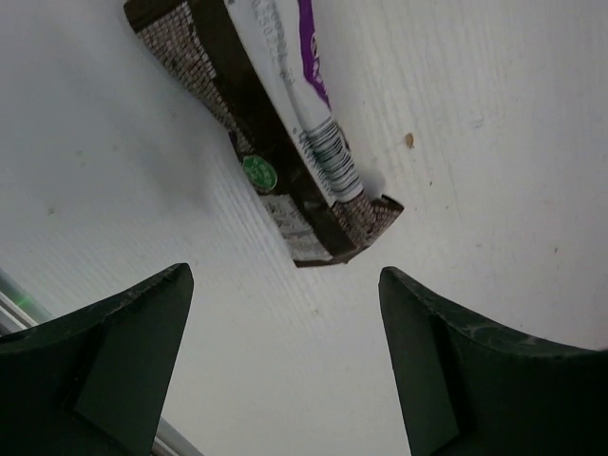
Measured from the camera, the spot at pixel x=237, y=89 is 12.1 cm away.
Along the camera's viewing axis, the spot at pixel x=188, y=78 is 12.6 cm out.
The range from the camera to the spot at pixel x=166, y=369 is 12.3 cm.
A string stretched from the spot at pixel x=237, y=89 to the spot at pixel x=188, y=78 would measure 1.9 cm.
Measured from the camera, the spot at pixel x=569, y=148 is 16.5 cm away.
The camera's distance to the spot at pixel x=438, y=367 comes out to 8.6 cm.
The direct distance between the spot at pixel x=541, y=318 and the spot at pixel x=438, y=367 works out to 17.7 cm.
